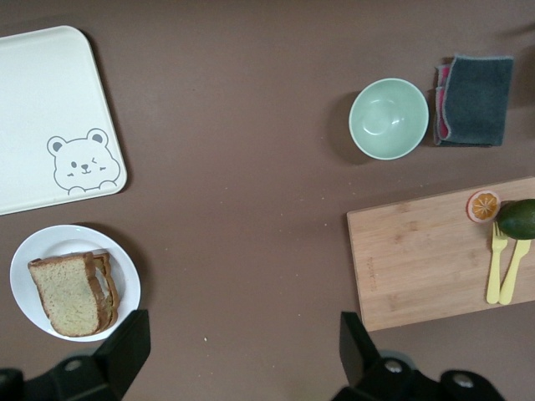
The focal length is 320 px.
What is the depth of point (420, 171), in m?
0.559
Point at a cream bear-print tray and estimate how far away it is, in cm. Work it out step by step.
Pixel: (60, 152)
Endpoints: (32, 32), (64, 202)
Apparent size = sqrt((64 - 32)^2 + (202 - 32)^2) = 173 px
Physical size: about 27.3 cm
Distance from the camera = focal length * physical size / apparent size = 320 * 27.3 / 173 = 50.5 cm
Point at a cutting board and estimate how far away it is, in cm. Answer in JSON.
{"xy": [422, 255], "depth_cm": 57.8}
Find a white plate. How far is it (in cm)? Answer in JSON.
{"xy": [56, 240], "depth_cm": 55.8}
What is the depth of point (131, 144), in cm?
54.5
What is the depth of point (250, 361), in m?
0.640
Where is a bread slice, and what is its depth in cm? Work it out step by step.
Pixel: (69, 287)
Endpoints: (61, 257), (86, 335)
Apparent size = sqrt((86 - 61)^2 + (335 - 257)^2) = 82 px
Physical size: about 14.0 cm
Distance from the camera = focal length * physical size / apparent size = 320 * 14.0 / 82 = 54.6 cm
